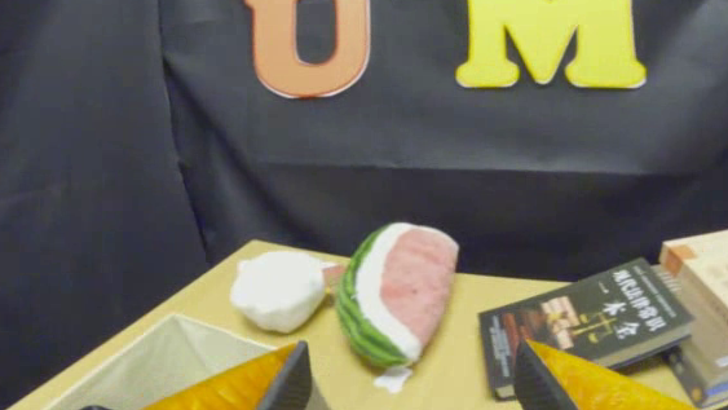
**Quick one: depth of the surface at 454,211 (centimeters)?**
Approximately 80.1 cm.

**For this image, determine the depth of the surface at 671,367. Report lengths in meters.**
Approximately 0.414 m.

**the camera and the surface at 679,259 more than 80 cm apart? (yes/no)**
No.

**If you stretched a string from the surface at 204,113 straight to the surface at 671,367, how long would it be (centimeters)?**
Approximately 112.5 cm.

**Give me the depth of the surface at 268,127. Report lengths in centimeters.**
Approximately 91.4 cm.

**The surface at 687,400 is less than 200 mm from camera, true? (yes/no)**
No.

